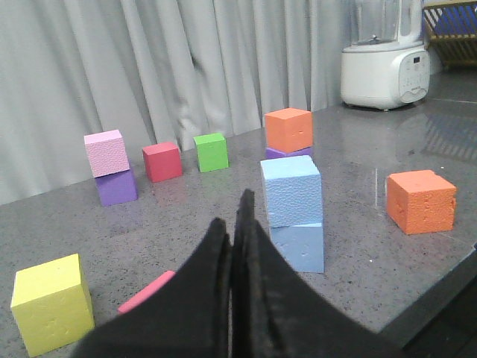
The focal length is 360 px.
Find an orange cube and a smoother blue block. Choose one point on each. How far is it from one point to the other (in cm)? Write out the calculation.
Orange cube: pixel (421, 201), depth: about 45.5 cm
Smoother blue block: pixel (292, 179), depth: about 39.2 cm
Offset across the image: about 17.0 cm
Depth offset = 45.5 - 39.2 = 6.3 cm
Straight-line distance = sqrt(offset across the image^2 + depth offset^2) = sqrt(17.0^2 + 6.3^2) = 18.1 cm
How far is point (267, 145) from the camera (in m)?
0.666
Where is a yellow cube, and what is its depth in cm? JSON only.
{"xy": [52, 309], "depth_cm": 34.6}
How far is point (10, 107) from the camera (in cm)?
68.2
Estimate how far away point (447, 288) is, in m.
0.401
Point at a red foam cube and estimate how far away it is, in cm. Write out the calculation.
Location: (161, 156)
Edges: (159, 143), (166, 179)
Size in the image = sqrt((166 - 159)^2 + (179 - 143)^2) = 37 px
Actual size: about 7.7 cm
Distance = focal length * actual size / size in the image = 360 * 7.7 / 37 = 74.9 cm
